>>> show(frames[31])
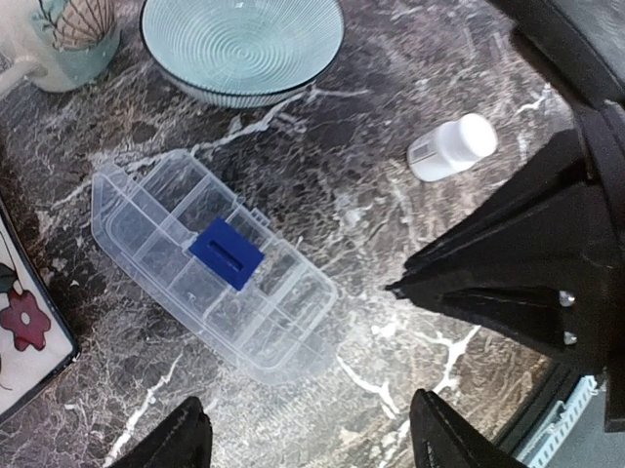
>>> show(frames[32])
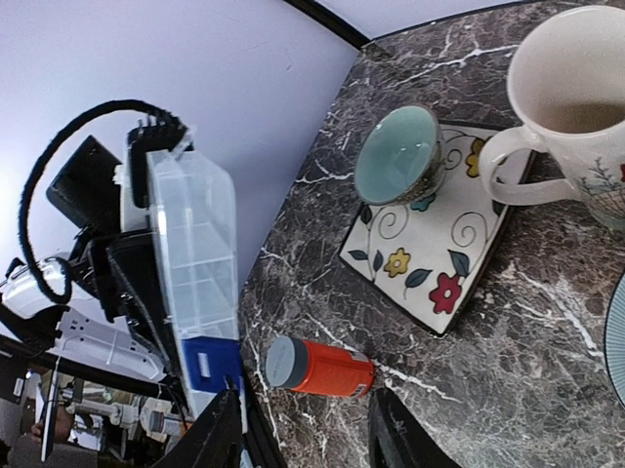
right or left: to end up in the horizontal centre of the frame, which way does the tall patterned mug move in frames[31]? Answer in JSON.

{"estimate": "right"}

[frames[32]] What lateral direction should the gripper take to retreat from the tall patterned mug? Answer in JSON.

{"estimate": "left"}

